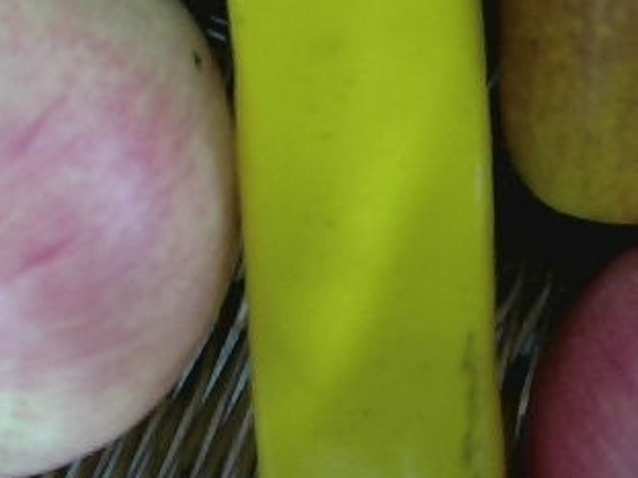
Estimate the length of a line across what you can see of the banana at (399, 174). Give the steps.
Real size ≈ 3.2 cm
Edges: (242, 185), (491, 168)
Apparent size = √((491 - 242)² + (185 - 168)²) = 250 px
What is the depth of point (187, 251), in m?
0.12
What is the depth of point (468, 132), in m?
0.12
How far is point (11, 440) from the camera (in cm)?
12.9
